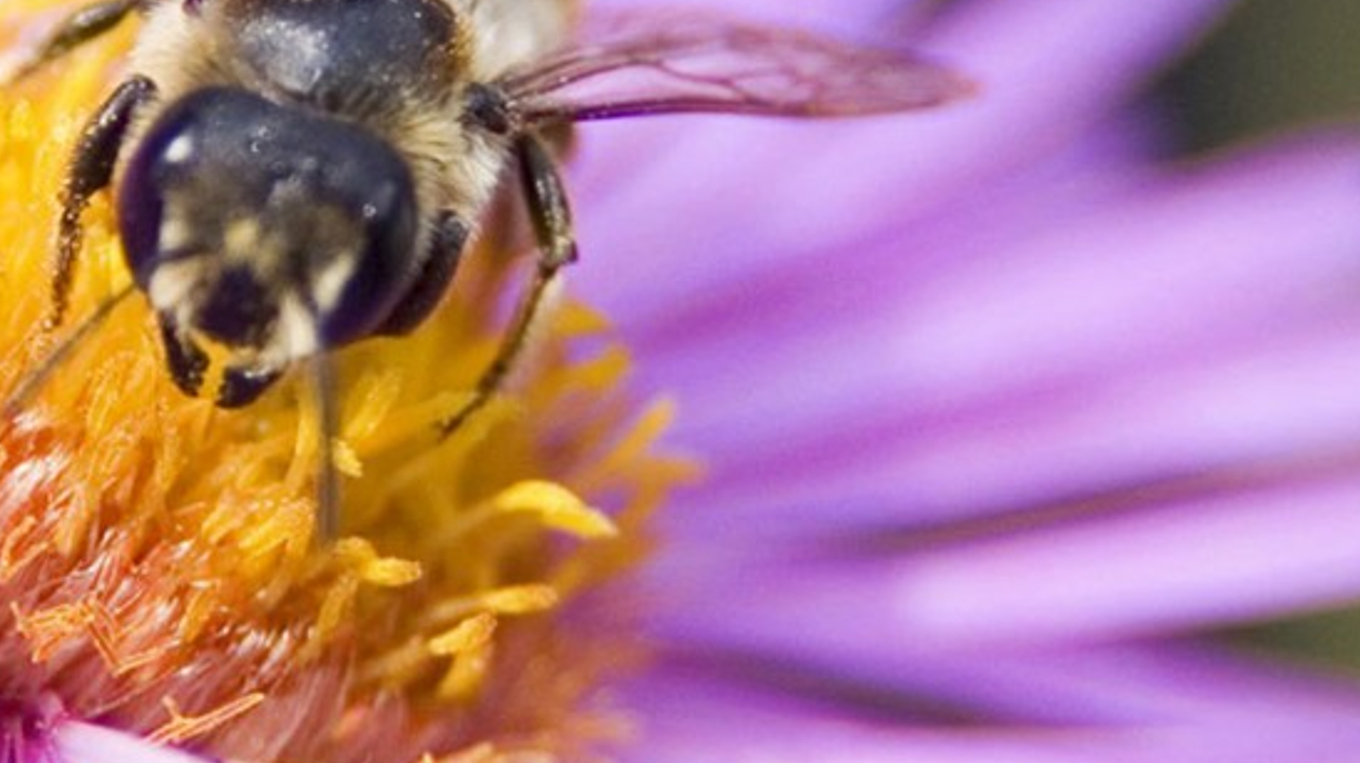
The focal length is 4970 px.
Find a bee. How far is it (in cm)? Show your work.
Position in the image: (379, 98)
Edges: (63, 222), (921, 60)
Apparent span = √((921 - 63)² + (222 - 60)²) = 873 px
Real span ≈ 1.0 cm
Depth = focal length · real span / apparent span = 4970 · 1.0 / 873 = 5.7 cm
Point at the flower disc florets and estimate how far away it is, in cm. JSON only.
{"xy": [170, 483], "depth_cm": 5.9}
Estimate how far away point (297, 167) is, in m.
0.053
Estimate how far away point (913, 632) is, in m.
0.070
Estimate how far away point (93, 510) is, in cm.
5.9
